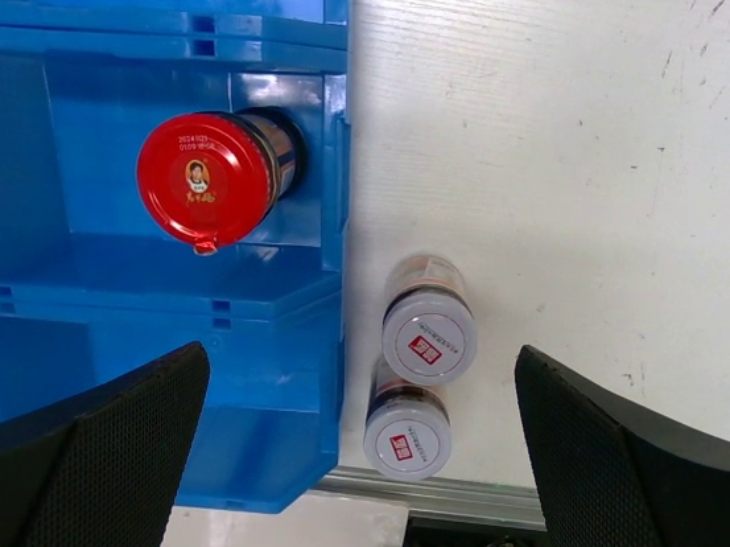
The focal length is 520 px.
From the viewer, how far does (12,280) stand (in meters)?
0.320

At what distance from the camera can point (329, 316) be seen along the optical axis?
14.54 inches

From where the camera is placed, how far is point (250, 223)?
26.5cm

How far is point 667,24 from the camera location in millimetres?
342

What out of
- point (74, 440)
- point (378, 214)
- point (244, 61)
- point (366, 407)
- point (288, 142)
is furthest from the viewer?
point (366, 407)

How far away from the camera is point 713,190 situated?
1.224 ft

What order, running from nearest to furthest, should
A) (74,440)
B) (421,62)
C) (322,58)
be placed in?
(74,440), (322,58), (421,62)

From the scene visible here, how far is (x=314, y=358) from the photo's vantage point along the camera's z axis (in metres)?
0.441

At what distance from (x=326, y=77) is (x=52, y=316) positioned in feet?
0.731

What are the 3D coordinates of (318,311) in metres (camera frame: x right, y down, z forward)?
(-0.031, 0.025, 0.346)

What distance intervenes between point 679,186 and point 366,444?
0.295 meters

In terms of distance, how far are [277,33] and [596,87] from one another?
224mm

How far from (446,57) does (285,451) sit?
0.317m

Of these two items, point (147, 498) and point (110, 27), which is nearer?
point (147, 498)

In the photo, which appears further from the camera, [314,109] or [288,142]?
[314,109]

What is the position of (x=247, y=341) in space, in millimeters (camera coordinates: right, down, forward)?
(-99, 58, 440)

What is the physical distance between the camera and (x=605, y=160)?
373 millimetres

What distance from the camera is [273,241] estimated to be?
407 millimetres

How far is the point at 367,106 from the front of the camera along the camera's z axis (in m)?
0.374

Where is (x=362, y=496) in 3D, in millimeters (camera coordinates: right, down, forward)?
(-3, 214, 487)

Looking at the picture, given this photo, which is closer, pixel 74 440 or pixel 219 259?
pixel 74 440

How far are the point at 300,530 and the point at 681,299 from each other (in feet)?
1.336

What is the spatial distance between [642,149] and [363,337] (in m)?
0.255
